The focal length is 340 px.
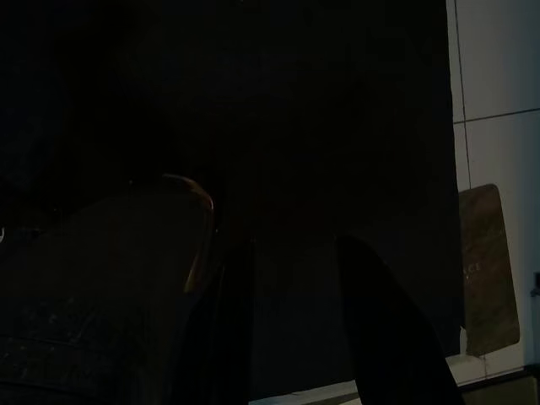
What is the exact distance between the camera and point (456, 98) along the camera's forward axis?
2.095 ft

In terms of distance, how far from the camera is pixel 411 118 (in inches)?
24.56

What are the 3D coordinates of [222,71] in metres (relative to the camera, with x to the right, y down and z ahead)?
(-0.078, -0.205, 0.571)

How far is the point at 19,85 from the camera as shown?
55.1 cm

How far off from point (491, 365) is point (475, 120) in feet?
1.709

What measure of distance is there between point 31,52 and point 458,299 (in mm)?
899

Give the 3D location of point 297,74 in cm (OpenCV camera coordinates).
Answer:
(4.8, -20.3, 57.9)

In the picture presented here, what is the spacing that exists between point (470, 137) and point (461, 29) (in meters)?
0.199

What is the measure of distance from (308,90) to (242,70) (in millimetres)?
116

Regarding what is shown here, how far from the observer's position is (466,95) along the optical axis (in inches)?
25.26

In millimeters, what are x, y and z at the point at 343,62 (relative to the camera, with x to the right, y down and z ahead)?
(128, -227, 585)

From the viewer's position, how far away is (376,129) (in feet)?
2.005

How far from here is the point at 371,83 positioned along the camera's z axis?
0.598 m

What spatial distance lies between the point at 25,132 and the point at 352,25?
57.1 cm

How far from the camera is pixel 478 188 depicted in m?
0.679

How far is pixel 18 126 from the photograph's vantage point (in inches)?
21.83

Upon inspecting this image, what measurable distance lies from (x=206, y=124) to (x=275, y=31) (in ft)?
0.632

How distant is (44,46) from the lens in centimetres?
54.9
